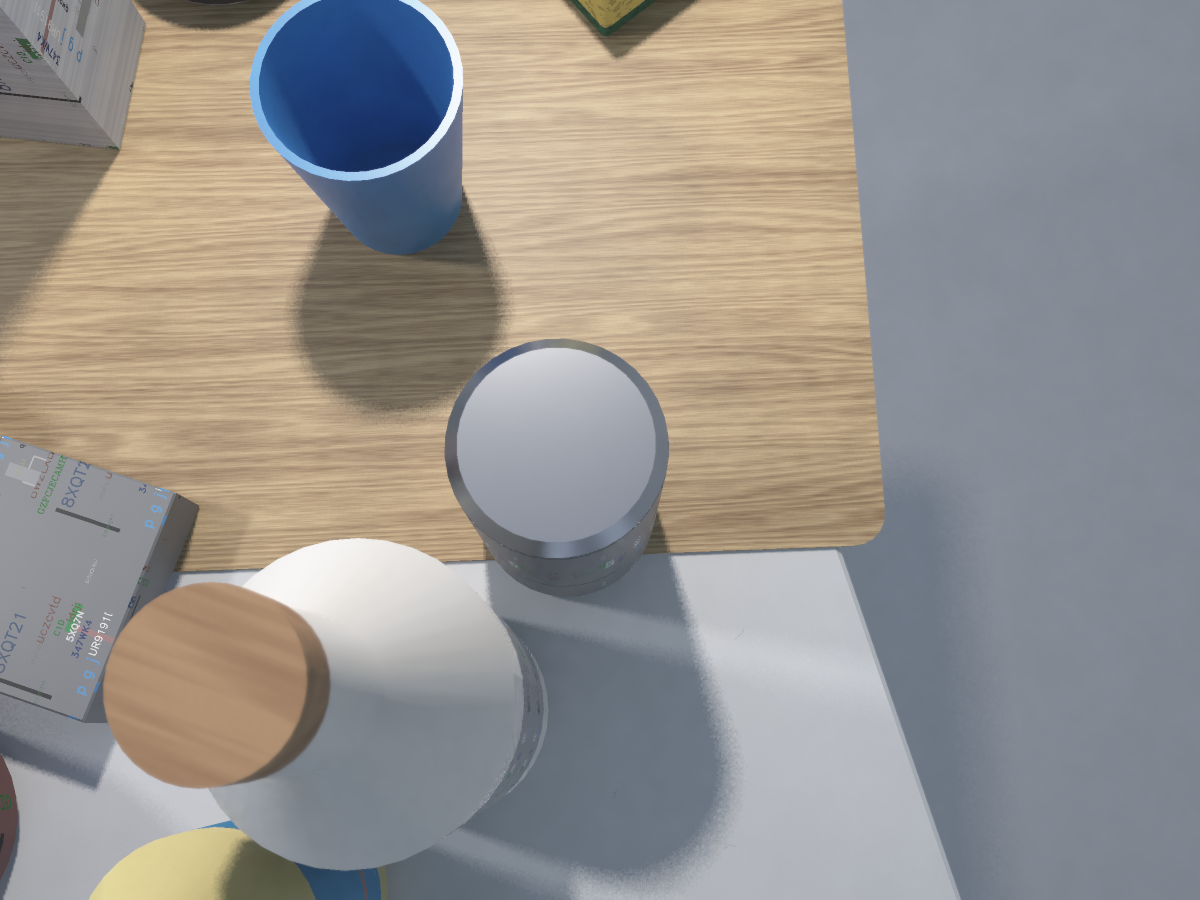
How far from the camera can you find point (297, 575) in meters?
0.289

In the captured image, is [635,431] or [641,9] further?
[641,9]

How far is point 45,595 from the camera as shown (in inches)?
18.39

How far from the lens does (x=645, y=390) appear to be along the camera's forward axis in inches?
15.26

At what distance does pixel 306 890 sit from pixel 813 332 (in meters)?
0.281

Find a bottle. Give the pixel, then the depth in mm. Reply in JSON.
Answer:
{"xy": [331, 701], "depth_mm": 215}

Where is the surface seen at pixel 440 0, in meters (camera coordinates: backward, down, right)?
(-0.547, -0.187, -0.066)

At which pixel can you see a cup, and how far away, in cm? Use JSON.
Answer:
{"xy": [367, 115], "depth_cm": 50.7}

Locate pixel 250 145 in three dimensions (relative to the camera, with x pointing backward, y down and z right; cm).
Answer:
(-53.3, -12.3, -14.2)

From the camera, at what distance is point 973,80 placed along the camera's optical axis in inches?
61.13

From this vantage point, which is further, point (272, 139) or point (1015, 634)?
point (1015, 634)

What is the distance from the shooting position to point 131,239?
52.5 centimetres

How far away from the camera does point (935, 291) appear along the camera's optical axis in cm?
149.9

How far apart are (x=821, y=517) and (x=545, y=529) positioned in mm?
159

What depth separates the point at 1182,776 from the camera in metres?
1.387

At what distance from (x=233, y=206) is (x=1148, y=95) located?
1330mm

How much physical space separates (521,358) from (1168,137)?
1.381 metres

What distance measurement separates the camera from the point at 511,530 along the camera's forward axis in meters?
0.377

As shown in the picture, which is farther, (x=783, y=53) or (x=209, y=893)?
(x=783, y=53)
